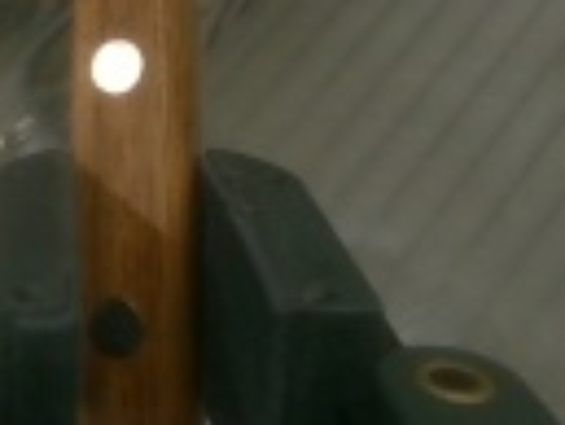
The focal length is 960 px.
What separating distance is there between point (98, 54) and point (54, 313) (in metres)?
0.027

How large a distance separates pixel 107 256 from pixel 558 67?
0.203 metres

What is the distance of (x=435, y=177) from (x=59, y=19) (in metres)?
0.101

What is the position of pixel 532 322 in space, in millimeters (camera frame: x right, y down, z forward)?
(55, 25, 239)

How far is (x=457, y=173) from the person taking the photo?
250mm

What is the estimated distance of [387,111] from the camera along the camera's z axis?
0.253m

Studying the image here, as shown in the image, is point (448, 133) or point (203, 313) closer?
point (203, 313)

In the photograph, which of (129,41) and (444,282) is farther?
(444,282)

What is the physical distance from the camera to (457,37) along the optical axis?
0.864ft

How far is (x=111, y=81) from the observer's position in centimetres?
8.4

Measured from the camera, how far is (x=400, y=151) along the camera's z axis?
0.819 ft

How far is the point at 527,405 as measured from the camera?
0.235 feet

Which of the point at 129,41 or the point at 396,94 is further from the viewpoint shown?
the point at 396,94

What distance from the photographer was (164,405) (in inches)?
3.30

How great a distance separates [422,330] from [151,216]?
158 mm

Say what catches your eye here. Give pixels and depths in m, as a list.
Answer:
- knife [133,142]: 0.084 m

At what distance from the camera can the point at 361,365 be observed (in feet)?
0.245

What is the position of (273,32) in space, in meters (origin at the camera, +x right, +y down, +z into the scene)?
(-0.003, -0.047, 0.256)
